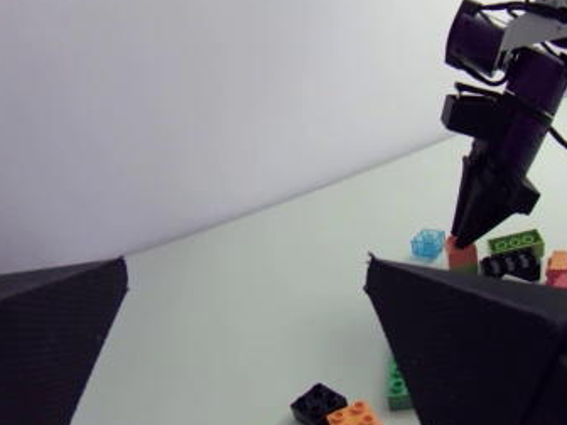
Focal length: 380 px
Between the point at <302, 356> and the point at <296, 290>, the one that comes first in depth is the point at <302, 356>.
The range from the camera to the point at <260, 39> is 71.8 cm.
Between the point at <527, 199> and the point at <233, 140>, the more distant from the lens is the point at <233, 140>.
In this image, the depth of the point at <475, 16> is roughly 28.3 cm.
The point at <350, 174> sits 84.6 cm from the camera.
